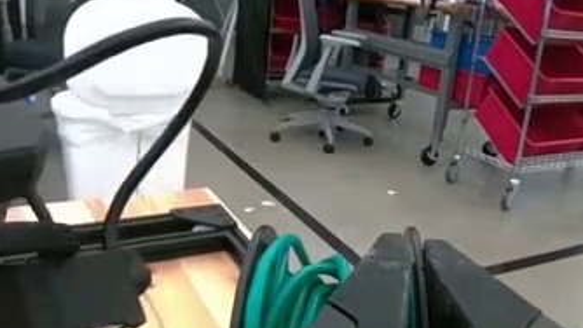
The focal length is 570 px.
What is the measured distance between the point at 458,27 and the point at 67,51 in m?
2.290

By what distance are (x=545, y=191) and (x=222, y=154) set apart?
74.57 inches

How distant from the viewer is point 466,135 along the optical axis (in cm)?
348.3

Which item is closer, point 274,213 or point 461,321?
point 461,321

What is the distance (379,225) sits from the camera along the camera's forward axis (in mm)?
2536

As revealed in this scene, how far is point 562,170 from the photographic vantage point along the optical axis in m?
3.510

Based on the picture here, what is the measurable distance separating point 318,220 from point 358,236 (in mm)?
219

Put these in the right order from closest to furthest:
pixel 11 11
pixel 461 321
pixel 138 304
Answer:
1. pixel 461 321
2. pixel 138 304
3. pixel 11 11

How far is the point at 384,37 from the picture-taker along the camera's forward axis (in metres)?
3.441

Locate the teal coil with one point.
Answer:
(411, 327)

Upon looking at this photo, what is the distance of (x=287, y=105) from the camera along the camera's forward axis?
4487 mm

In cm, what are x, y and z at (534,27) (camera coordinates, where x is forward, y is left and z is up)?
(262.9, -119.4, 67.2)

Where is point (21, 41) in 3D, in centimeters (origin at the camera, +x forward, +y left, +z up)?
(320.6, 142.6, 65.9)

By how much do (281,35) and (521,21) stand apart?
2278mm

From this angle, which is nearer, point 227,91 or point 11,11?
point 11,11

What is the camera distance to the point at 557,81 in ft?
8.917

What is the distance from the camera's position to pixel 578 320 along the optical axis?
189.4 cm

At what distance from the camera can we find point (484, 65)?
3129 mm
